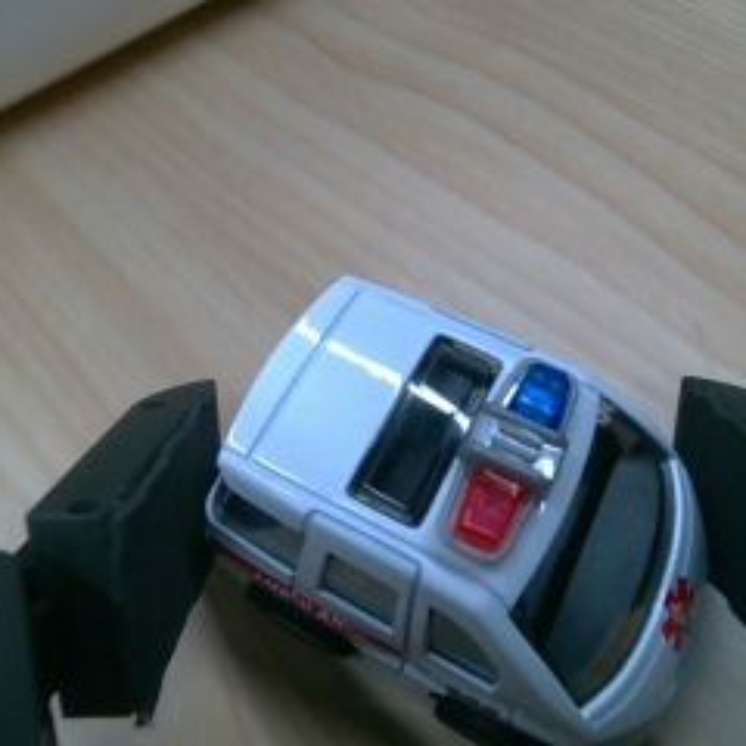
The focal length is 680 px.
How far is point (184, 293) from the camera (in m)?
0.123
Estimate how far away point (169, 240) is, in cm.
12.9
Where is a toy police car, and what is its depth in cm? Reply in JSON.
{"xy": [452, 511], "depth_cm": 7.1}
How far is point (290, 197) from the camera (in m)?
0.134
